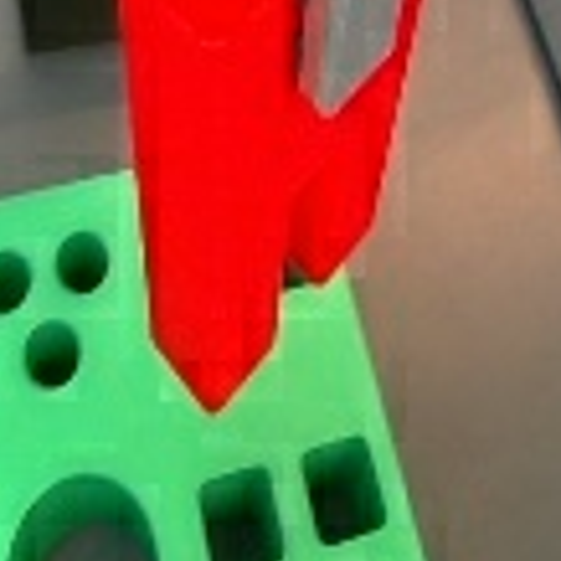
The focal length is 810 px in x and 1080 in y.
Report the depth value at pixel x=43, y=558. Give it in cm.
That's 32.5 centimetres.
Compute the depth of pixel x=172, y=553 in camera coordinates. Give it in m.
Roughly 0.291 metres from the viewpoint.
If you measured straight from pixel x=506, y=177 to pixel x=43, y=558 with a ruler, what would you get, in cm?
I get 26.4 centimetres.
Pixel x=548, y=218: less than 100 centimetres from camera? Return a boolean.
true
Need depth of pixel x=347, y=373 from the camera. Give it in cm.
It's 32.3 centimetres away.
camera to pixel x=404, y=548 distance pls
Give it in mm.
The depth is 302 millimetres.
